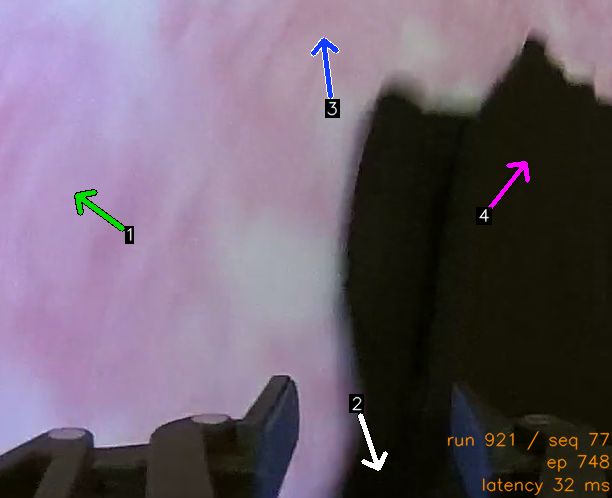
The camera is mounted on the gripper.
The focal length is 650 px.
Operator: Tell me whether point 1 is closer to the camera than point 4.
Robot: yes
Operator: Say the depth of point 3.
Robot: 0.275 m
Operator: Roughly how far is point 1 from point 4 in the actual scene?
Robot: 0.182 m
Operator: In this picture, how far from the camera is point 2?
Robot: 0.199 m
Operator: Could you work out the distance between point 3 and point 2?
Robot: 0.177 m
